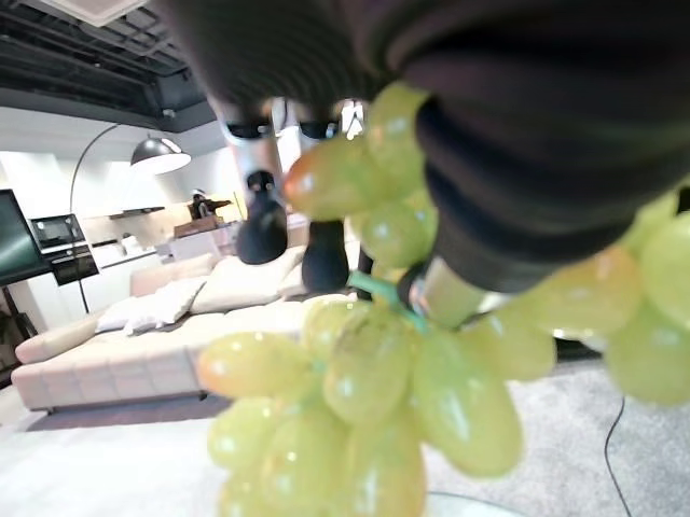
The spot at pixel (x=449, y=313) is how far from the camera (centimetres)? -> 9.0cm
Say the depth of the spot at pixel (x=301, y=83). I need it in centimetres. -> 7.5cm
Tell me the distance from the viewpoint to the spot at pixel (x=634, y=333). I need it in centimetres. -> 8.3cm
